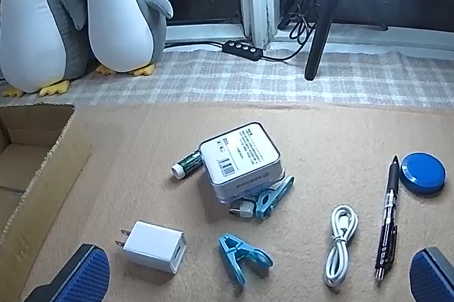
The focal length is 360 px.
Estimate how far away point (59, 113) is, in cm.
38.7
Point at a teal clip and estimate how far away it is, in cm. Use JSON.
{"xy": [242, 258], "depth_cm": 30.0}
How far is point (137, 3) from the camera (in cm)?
47.2
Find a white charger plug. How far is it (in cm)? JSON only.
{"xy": [155, 246], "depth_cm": 28.8}
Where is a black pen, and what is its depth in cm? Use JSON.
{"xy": [389, 218], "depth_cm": 31.3}
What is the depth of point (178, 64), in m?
0.56
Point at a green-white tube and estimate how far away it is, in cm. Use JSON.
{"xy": [187, 163], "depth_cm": 37.3}
